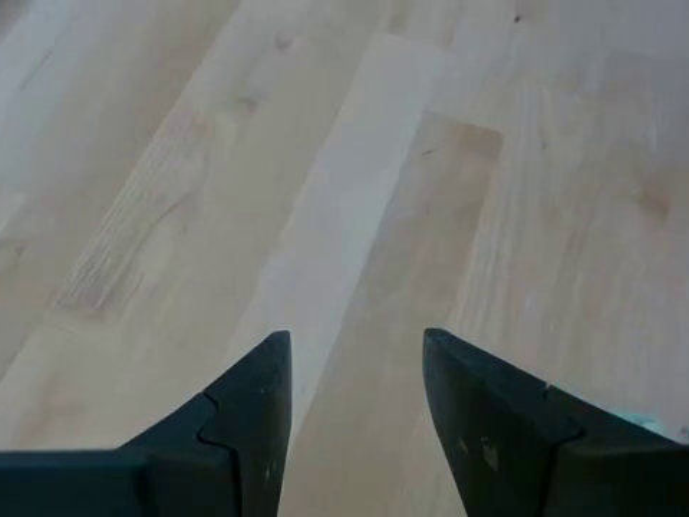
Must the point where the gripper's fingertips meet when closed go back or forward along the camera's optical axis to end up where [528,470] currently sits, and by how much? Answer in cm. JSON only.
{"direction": "back", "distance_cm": 4.4}

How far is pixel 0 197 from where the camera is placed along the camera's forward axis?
24.6 centimetres

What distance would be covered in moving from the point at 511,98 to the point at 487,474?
0.260 metres

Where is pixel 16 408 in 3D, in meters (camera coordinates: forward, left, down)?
(0.204, 0.153, 0.070)

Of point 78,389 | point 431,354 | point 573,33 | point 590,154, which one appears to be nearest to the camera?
point 431,354

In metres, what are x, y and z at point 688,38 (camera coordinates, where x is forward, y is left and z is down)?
(0.312, -0.218, -0.140)

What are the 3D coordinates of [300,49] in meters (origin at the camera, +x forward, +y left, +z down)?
(0.297, 0.029, -0.134)

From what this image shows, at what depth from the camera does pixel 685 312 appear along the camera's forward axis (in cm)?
23.8

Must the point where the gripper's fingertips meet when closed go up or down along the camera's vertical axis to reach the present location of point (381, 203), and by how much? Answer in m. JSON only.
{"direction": "up", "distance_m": 0.050}

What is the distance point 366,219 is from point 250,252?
2.53 inches

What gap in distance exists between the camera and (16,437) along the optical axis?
0.199 metres

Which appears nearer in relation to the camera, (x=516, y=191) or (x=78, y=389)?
(x=78, y=389)

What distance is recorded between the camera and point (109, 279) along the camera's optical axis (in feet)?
0.757

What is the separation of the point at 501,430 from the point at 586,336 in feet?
0.602

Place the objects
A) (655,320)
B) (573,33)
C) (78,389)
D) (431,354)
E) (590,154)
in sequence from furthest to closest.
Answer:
1. (573,33)
2. (590,154)
3. (655,320)
4. (78,389)
5. (431,354)

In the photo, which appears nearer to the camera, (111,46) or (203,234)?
(203,234)

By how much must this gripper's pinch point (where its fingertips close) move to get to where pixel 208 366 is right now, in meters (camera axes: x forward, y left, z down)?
(0.107, 0.067, 0.031)

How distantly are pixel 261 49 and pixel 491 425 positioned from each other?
11.14 inches

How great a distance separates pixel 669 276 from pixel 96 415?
288mm

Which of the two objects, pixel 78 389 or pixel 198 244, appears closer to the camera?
pixel 78 389

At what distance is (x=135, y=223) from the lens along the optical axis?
24.4 centimetres

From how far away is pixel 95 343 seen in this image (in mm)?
218

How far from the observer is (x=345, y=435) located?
0.207m

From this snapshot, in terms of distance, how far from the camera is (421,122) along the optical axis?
278 mm

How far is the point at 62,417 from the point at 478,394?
0.204 metres

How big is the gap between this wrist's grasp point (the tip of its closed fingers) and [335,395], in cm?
11.3

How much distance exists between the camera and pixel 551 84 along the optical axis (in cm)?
29.3
